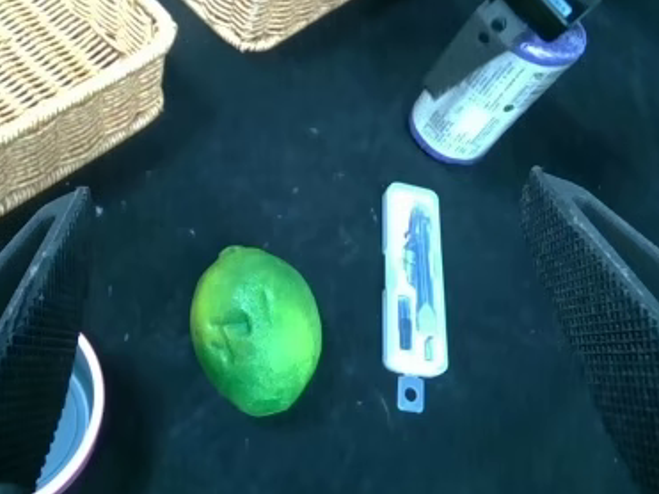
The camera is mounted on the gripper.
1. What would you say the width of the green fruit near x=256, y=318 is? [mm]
70
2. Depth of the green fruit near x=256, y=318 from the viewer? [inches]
10.5
